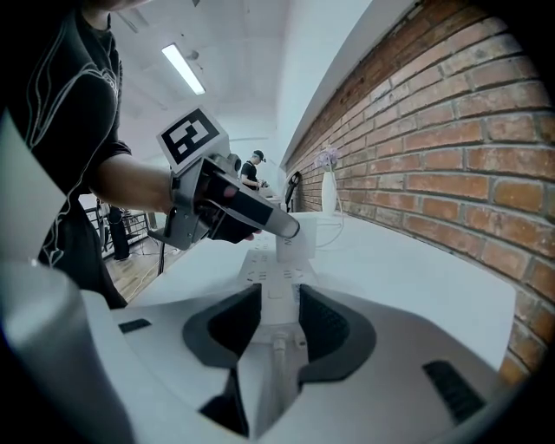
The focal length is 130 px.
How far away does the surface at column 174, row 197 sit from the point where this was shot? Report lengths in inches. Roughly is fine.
The camera is 4 inches from the surface at column 174, row 197.
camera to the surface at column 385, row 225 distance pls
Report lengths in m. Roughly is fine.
The depth is 0.39 metres.
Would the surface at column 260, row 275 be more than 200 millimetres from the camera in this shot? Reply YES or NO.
NO.
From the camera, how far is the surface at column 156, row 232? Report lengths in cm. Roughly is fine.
Roughly 13 centimetres from the viewpoint.
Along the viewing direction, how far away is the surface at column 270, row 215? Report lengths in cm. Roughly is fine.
Looks like 14 centimetres.
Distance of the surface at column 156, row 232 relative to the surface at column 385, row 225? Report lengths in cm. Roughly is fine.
Estimated: 60 centimetres.
